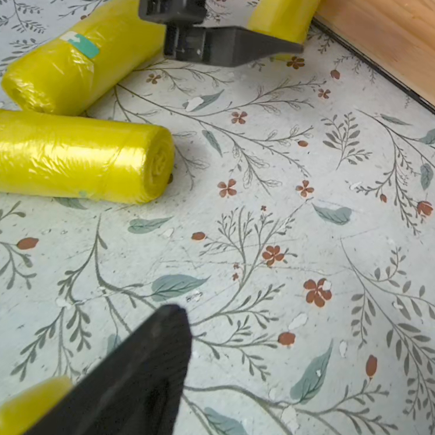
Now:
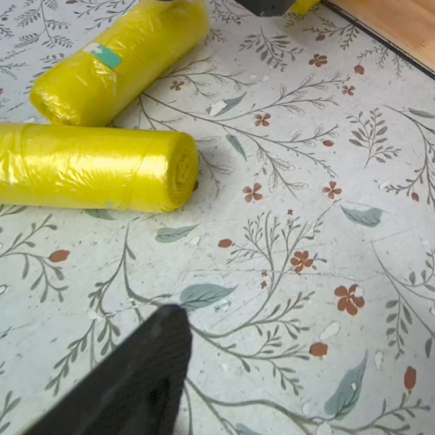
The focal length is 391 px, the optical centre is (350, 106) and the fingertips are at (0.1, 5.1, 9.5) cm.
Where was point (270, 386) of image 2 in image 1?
[239, 372]
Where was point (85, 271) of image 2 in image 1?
[54, 259]
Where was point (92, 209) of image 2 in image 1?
[63, 197]
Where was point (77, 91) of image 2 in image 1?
[53, 79]
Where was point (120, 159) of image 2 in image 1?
[97, 149]
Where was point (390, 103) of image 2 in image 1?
[363, 108]
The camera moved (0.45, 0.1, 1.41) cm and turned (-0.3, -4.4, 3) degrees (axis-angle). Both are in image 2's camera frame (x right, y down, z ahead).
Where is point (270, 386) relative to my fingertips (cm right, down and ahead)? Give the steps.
In image 1: (239, 372)
Lens distortion: small
Without the rotation = (239, 372) rotated by (0.3, 4.4, -3) degrees = (285, 369)
Disparity in y = 369 - 386 = -17 px
Pixels from centre = 369 - 106 = 263 px
Depth = (focal length * move down - pixels from centre * move ahead) / disparity = (391 * 0.1 - 263 * 1.41) / (-17) = (39.1 - 370.83) / (-17) = -331.73 / (-17) = 19.5 cm
Right of the camera: about -4.0 cm
Down from the camera: about 13.1 cm
Offset = (right, down, depth) - fingertips = (-4.0, 13.1, 19.5) - (0.1, 5.1, 9.5) = (-4.1, 8.0, 10.0) cm
Would closing now pinch that exact spot? no
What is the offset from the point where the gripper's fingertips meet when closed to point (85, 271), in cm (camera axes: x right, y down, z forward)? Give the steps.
In image 1: (54, 259)
Lens distortion: small
Without the rotation = (54, 259) rotated by (0.3, 4.4, -3) degrees = (107, 263)
Disparity in x = 107 - 85 = 22 px
Pixels from centre = 107 - 350 = -243 px
Depth = (focal length * move right - pixels from centre * move ahead) / disparity = (391 * 0.45 - (-243) * 1.41) / 22 = (175.95 - (-342.63)) / 22 = 518.58 / 22 = 23.6 cm
Right of the camera: about -16.1 cm
Down from the camera: about 9.3 cm
Offset = (right, down, depth) - fingertips = (-16.1, 9.3, 23.6) - (0.1, 5.1, 9.5) = (-16.2, 4.2, 14.1) cm
Would closing now pinch that exact spot? no
